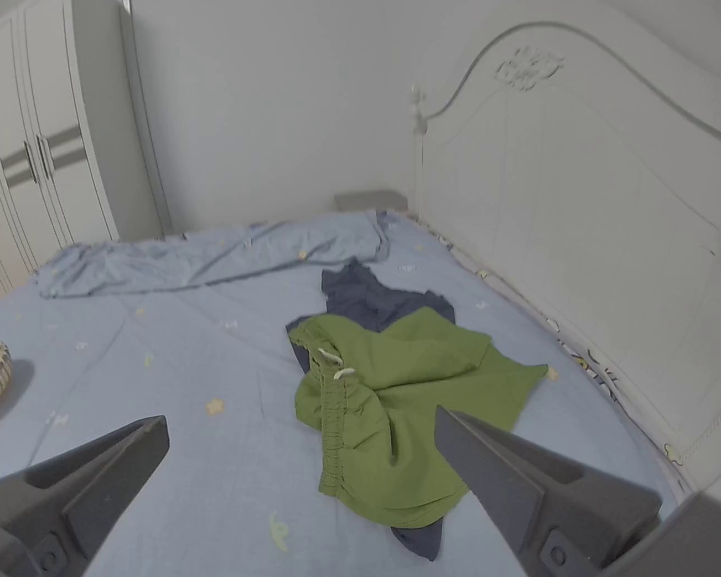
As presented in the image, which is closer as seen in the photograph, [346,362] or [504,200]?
[346,362]

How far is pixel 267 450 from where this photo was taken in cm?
36.9

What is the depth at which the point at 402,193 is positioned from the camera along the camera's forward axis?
177.0 centimetres

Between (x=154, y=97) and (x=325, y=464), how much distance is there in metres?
2.01

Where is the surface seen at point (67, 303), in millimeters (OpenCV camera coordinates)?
(-997, 65, 660)

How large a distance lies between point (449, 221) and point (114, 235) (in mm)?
1608

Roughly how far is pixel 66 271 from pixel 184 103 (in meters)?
1.20

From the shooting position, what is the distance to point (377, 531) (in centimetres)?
28.6

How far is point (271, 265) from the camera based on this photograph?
856 mm

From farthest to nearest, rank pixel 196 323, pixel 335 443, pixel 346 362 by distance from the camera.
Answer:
pixel 196 323 > pixel 346 362 > pixel 335 443

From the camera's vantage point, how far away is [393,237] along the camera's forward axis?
1084mm

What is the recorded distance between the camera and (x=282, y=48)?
1.29 m

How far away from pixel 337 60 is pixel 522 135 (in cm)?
134.0

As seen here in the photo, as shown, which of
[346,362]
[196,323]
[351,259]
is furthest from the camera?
[351,259]

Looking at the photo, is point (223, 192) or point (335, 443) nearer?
point (335, 443)

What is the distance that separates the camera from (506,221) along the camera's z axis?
73.6cm

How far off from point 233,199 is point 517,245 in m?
1.61

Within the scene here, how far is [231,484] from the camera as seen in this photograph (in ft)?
1.03

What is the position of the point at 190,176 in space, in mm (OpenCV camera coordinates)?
(-1056, -718, 1520)

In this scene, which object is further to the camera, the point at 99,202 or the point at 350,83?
the point at 350,83

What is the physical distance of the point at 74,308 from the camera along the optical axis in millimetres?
637

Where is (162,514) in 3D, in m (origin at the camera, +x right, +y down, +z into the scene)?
(-0.237, 0.304, 0.256)

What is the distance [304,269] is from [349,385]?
1.794 ft
